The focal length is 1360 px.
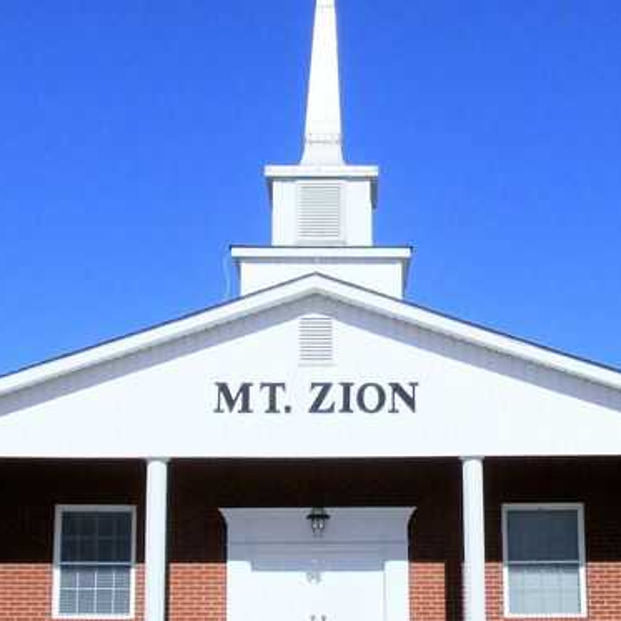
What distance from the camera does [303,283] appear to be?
56.8ft

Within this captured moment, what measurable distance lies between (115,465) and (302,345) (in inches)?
129

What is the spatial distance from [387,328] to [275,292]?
4.91 feet

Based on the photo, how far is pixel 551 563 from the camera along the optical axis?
18.1m

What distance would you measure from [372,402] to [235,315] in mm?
2049

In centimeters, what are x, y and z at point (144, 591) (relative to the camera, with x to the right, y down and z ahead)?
(-225, 380, 1813)

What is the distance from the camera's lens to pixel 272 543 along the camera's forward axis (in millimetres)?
18207

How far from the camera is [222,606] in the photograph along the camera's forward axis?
17.9 m

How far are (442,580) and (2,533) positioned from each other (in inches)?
235

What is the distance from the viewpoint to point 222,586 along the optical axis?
1801cm

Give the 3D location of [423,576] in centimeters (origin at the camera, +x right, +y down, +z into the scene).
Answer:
(152, 358, 1807)

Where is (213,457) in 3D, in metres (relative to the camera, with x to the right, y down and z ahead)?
(-1.21, 1.84, 16.95)

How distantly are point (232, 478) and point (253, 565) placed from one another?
3.98ft

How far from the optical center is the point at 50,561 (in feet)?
59.6

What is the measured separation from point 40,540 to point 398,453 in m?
5.11

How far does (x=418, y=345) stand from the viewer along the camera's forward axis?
17.3 metres

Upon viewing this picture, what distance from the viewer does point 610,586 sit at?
59.2 feet

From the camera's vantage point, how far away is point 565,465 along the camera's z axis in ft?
60.3
